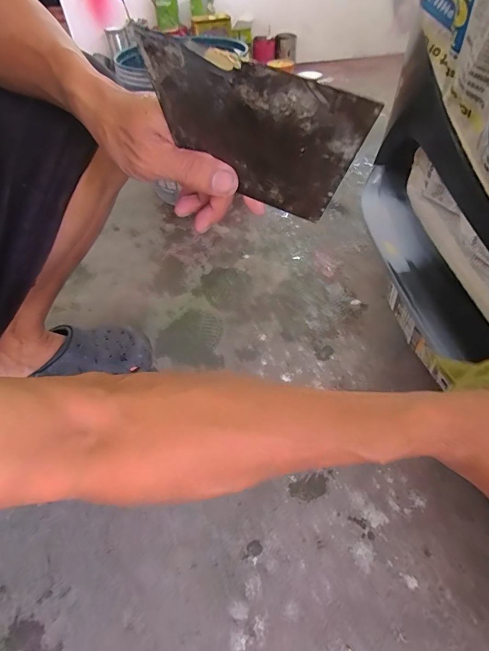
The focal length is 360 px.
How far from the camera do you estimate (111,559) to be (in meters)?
0.451

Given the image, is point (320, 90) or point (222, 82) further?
point (222, 82)

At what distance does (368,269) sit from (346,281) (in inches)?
2.79

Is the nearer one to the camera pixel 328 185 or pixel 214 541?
pixel 328 185

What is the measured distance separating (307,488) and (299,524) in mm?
46

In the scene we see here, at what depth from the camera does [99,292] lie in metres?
0.787

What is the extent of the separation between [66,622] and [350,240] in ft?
2.788

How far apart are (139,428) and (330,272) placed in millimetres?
652

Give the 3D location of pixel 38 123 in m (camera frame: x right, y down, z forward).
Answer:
(-0.216, -0.213, 0.377)

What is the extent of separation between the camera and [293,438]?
22.8cm

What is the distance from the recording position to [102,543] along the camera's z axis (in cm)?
46.2

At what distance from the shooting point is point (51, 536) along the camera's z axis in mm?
471

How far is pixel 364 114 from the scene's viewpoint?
185mm

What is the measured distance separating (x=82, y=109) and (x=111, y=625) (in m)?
0.527

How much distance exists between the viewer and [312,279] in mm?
778

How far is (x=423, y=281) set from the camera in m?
0.450

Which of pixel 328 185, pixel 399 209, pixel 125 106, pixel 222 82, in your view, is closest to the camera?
pixel 222 82

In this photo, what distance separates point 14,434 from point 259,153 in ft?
0.725

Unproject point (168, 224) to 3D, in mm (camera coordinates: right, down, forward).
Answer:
(-204, -272, 964)

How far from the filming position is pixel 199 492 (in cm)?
22.2

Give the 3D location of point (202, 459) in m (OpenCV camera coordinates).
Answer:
(-0.026, 0.082, 0.220)

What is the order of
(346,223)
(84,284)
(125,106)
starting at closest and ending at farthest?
(125,106) → (84,284) → (346,223)

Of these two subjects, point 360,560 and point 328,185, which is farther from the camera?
point 360,560
